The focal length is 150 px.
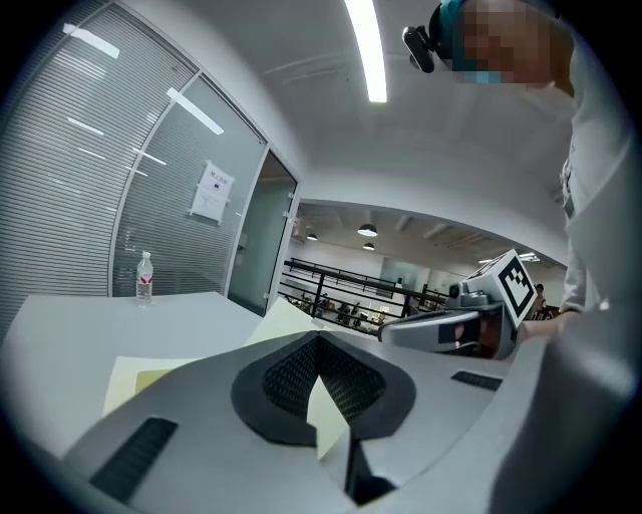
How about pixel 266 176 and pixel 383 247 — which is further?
pixel 383 247

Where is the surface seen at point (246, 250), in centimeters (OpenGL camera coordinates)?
(-122.3, 14.1, -240.7)

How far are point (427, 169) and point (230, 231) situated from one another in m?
2.803

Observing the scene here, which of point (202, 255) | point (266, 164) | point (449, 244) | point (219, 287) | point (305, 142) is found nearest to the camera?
point (202, 255)

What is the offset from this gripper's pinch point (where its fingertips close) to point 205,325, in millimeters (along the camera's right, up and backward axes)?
(-454, -210, -374)

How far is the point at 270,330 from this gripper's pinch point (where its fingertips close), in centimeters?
29.4

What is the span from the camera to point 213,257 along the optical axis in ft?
4.154

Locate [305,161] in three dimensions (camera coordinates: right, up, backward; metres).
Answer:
(-0.224, 1.641, -2.276)

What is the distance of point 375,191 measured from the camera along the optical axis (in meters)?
2.063

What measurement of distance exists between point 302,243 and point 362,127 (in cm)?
384.5

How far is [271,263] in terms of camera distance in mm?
2301

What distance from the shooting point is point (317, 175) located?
94.46 inches

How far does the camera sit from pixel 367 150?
2142mm

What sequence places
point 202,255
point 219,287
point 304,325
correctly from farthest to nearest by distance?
1. point 219,287
2. point 202,255
3. point 304,325

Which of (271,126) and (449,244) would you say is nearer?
(271,126)

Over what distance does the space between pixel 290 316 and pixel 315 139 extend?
121.39 inches

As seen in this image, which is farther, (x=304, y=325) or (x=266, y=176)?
(x=266, y=176)

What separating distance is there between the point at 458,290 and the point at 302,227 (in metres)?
5.199

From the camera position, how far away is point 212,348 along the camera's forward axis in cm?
37.9

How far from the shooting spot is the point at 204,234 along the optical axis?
1.129 m

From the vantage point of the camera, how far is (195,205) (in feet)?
3.223

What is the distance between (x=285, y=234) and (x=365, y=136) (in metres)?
2.226

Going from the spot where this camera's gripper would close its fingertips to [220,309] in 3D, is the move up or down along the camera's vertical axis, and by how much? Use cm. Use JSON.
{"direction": "down", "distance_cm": 20.2}

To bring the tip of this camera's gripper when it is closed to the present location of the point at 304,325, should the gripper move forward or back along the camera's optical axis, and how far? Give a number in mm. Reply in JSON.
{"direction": "forward", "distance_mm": 197}

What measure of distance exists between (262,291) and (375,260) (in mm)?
3690

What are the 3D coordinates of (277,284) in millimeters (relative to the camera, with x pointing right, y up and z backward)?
(-657, -410, -2334)

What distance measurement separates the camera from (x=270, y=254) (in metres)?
2.312
